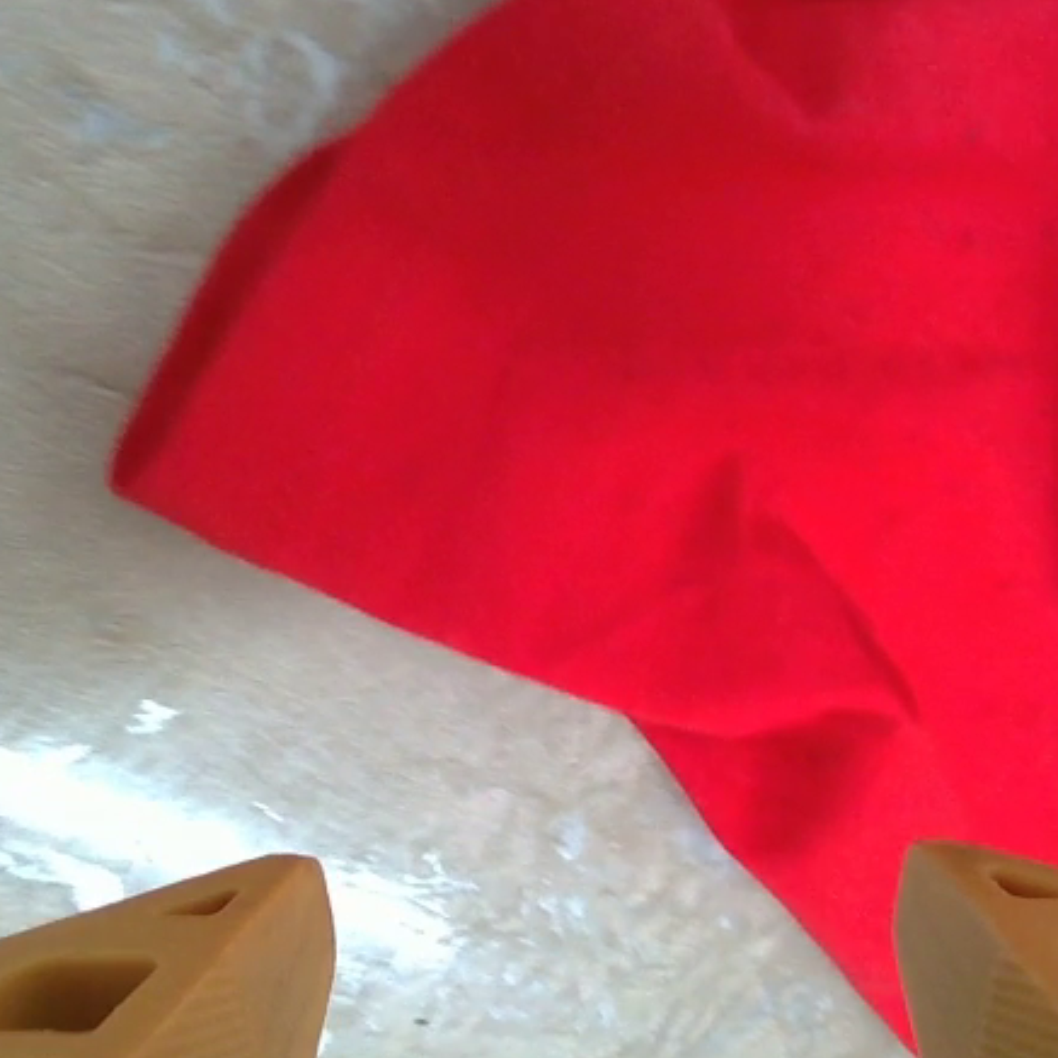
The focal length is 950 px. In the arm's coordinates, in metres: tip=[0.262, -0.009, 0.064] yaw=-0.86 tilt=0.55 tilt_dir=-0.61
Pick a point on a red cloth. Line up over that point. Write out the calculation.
Red cloth: pixel (846, 374)
Spot straight below the gripper: (424, 686)
Gap right in the image ≈ 0.074 m
Gap up in the image ≈ 0.040 m
Image right, in the arm's axes = (cos(yaw), sin(yaw)) = (cos(-0.86), sin(-0.86)) = (0.652, -0.758)
Image up, in the arm's axes = (-sin(yaw), cos(yaw)) = (0.758, 0.652)
Move = gap right × image right + gap up × image up = 0.074 × (0.652, -0.758) + 0.040 × (0.758, 0.652) = (0.079, -0.030) m
Target = tip + move = (0.262, -0.009) + (0.079, -0.030) = (0.341, -0.039) m
Length of the move = √(0.079² + (-0.030)²) = 0.085 m
Lined up already (within 0.02 m)? 0.085 ≥ 0.02, so no
